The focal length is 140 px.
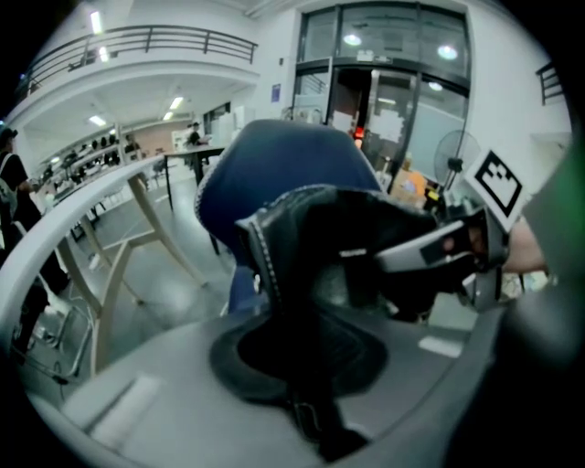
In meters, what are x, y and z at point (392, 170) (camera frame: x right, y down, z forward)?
(1.861, -1.213, 2.133)

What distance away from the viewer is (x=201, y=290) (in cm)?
76.3

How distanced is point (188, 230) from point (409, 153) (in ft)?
10.61

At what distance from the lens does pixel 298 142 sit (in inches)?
10.81

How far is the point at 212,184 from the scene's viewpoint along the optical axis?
9.56 inches

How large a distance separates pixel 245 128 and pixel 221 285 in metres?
0.88

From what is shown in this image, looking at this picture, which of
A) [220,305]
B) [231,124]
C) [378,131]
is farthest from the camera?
[231,124]

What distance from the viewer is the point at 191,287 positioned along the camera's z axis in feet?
2.51

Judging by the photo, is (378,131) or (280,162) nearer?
(280,162)

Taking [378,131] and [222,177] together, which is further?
[378,131]

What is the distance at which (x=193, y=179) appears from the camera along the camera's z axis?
8.656ft

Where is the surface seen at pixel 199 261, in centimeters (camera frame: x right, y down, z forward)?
(-73.0, 21.1, 94.2)

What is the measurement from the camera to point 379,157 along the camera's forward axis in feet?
7.17

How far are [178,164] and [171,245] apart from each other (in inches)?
193.71

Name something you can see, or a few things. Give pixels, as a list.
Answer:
- bag (338,248)

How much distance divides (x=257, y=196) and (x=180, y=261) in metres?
0.65

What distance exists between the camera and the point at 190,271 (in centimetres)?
66.6

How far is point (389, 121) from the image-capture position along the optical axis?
1.77 metres
